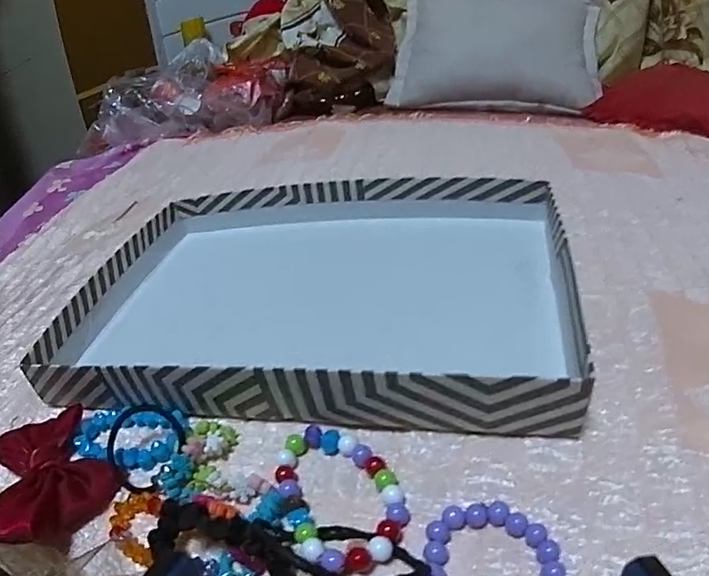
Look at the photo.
lens-to-spot at pixel (50, 73) distance: 54.1 in.
lens-to-spot at pixel (335, 554) distance: 6.6 in.
lens-to-spot at pixel (347, 137) distance: 26.5 in.
lens-to-spot at pixel (129, 186) distance: 26.6 in.
